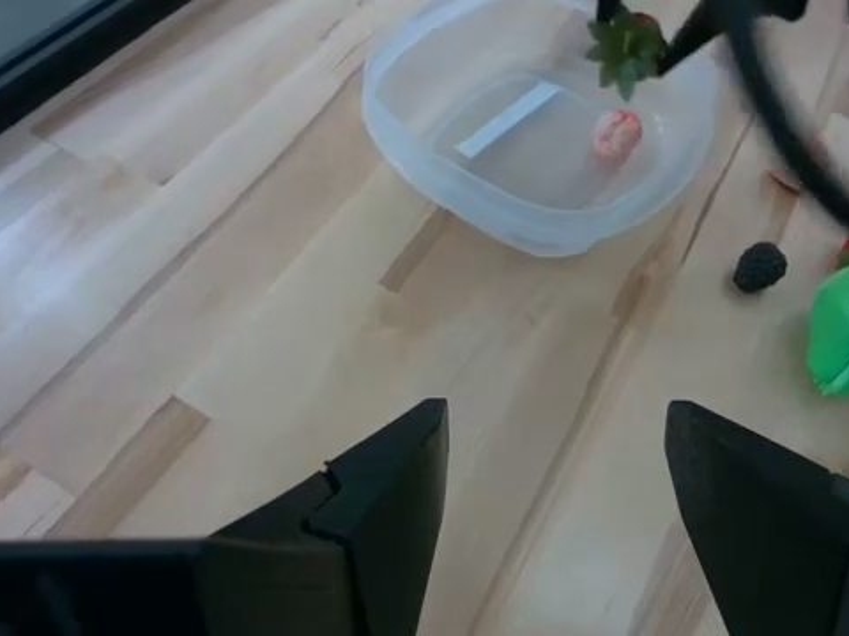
Test: the blackberry @ 759,271 width greater than 5 centimeters? True or false?
=> false
Tell me the distance from the camera to the blackberry @ 759,271.
=> 29.0 centimeters
